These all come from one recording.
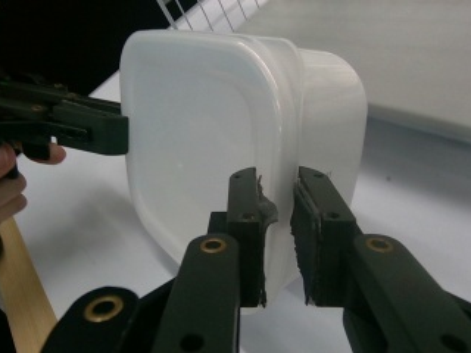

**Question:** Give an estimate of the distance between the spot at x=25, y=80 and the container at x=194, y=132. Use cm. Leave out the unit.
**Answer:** 13.7

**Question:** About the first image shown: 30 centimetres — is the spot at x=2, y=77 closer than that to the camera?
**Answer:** Yes.

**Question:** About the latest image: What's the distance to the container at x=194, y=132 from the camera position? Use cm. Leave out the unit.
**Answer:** 16.1

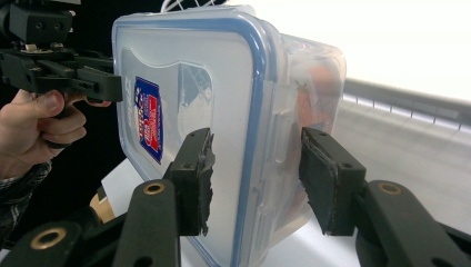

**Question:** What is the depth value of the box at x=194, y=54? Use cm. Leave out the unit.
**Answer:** 13.5

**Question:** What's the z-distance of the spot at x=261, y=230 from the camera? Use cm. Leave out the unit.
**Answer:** 11.7

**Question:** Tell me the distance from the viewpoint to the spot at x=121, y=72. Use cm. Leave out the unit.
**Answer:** 23.7

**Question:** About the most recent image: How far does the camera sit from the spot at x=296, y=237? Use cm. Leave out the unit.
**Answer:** 29.9

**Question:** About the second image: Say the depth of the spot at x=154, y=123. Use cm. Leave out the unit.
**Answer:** 20.3

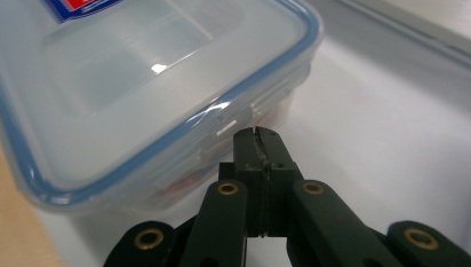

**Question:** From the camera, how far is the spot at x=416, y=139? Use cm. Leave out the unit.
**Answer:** 14.8

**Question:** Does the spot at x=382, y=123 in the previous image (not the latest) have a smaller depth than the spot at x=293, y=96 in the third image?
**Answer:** No.

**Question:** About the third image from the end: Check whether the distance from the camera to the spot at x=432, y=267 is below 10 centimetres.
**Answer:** No.

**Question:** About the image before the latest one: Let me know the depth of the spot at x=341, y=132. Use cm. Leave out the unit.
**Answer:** 35.5

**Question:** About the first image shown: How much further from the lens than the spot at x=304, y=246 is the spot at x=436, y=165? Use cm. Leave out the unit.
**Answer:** 10.6

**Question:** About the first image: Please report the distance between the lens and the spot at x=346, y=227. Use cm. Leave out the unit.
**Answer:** 7.4

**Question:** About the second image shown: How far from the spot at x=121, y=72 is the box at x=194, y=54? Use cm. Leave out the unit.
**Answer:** 13.6

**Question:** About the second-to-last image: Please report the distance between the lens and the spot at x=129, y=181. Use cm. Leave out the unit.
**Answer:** 51.0

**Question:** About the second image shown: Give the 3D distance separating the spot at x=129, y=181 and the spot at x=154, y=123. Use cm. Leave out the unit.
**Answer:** 36.2

